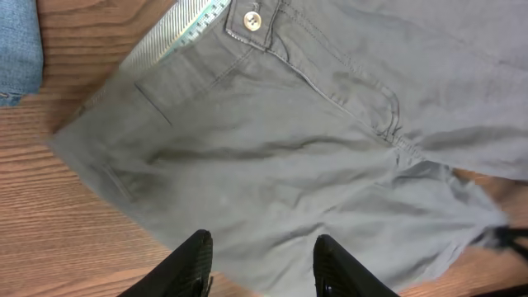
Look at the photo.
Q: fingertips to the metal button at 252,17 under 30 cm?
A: Yep.
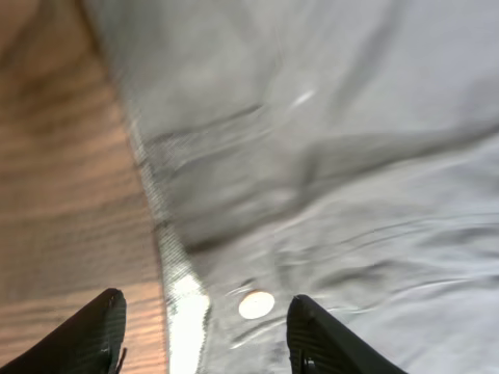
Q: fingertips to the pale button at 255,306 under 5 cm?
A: Nope.
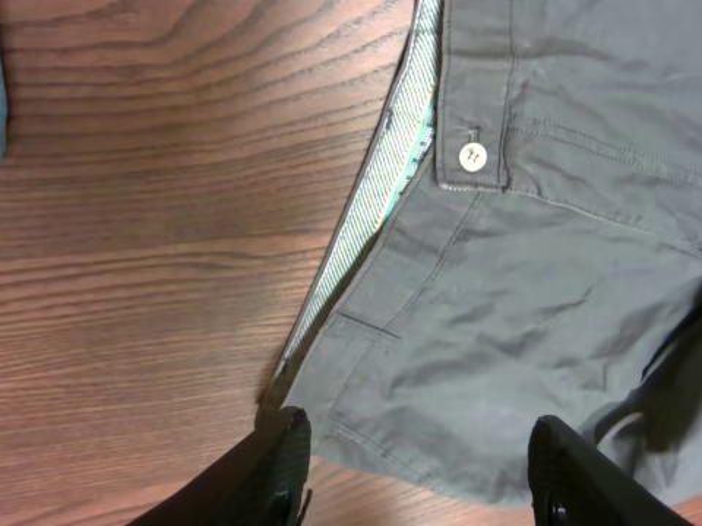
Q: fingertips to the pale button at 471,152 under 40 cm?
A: Yep.
